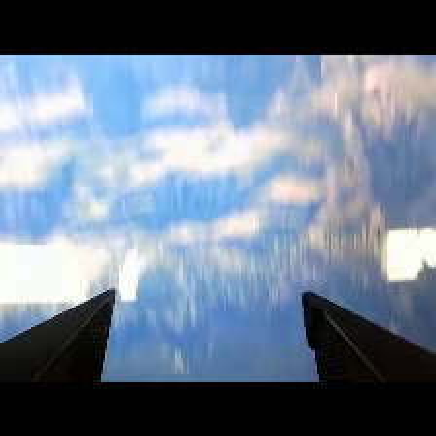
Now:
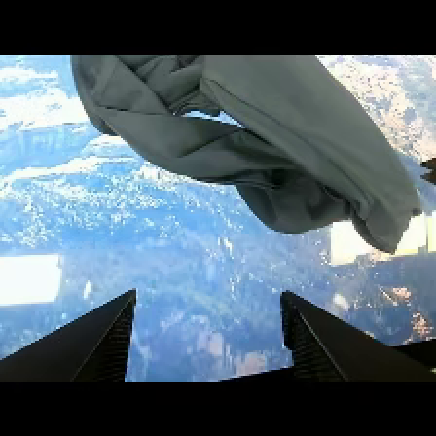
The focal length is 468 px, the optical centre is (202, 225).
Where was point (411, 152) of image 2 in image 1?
out of view
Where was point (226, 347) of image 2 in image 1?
out of view
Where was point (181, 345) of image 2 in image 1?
out of view
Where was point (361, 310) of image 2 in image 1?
out of view
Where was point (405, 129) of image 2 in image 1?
out of view
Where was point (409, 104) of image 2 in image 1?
out of view
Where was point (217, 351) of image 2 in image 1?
out of view
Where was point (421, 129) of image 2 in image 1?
out of view
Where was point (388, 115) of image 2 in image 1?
out of view
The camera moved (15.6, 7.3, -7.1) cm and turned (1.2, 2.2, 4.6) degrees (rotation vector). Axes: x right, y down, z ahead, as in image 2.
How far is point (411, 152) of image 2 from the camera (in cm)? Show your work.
In image 1: out of view, so can't triangulate
Depth by eye ≈ 56.0 cm
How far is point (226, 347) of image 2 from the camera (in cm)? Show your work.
In image 1: out of view, so can't triangulate
Depth by eye ≈ 51.9 cm
